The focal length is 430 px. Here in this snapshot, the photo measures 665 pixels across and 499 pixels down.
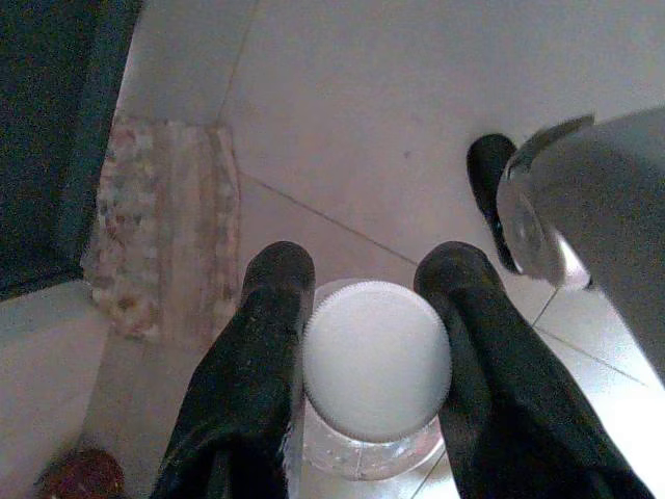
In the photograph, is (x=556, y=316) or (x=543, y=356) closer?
(x=543, y=356)

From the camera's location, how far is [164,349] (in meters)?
0.81

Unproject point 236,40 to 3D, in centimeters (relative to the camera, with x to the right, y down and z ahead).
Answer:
(-15.2, -32.0, 64.5)

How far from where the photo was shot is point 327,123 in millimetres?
635

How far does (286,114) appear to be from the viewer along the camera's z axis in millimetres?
651

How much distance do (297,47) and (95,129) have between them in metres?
0.38

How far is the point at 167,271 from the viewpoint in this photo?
771mm

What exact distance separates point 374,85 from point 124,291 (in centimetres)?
58.3

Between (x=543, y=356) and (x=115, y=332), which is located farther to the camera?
(x=115, y=332)

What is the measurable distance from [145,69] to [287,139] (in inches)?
10.74

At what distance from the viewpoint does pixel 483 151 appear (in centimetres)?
56.8

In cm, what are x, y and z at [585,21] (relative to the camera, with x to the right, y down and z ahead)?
(30.7, -28.1, 52.0)

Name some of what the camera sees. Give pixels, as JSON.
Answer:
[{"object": "white-capped clear bottle", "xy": [376, 362]}]

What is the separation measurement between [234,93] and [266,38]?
95 mm

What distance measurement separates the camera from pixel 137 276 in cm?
78.8

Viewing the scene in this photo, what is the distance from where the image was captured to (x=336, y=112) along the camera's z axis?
0.63 metres

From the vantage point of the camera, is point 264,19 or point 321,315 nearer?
point 321,315

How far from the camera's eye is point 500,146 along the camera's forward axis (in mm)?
562
